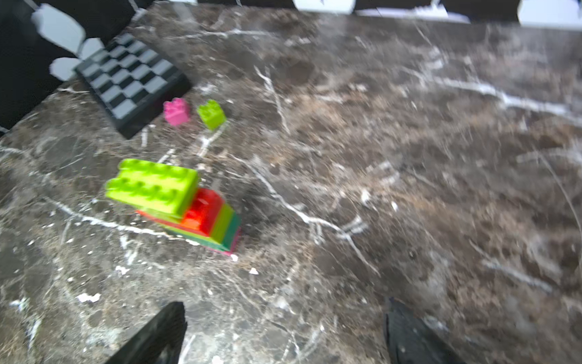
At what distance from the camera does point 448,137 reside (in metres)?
0.28

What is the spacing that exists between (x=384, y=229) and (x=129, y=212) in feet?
1.07

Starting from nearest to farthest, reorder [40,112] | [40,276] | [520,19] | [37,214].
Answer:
[40,276] < [37,214] < [520,19] < [40,112]

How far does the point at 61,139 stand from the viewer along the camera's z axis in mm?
415

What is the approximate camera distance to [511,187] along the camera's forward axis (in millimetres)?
239

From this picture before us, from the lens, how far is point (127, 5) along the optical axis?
2.007 ft

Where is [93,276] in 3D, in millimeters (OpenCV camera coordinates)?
(-244, 108, 273)

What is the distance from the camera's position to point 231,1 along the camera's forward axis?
576 millimetres

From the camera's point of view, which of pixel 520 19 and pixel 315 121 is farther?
pixel 520 19

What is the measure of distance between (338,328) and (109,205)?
337mm

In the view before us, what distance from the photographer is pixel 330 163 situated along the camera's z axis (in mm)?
289

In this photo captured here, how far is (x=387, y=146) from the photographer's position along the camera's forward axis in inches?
11.27

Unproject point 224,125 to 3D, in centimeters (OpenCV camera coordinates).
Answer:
(-10.4, -8.2, 35.3)

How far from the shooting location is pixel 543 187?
23.4cm

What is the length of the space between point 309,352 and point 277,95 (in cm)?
31.5

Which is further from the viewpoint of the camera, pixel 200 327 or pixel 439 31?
pixel 439 31

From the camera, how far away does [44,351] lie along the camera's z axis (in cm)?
24.1

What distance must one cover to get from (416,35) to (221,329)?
465mm

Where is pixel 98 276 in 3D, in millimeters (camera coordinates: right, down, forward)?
(-237, 108, 272)

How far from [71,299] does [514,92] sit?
585 millimetres

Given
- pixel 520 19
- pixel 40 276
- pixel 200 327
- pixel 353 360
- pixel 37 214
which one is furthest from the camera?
pixel 520 19

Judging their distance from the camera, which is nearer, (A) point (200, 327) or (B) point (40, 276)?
(A) point (200, 327)

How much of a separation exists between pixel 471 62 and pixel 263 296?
15.38 inches
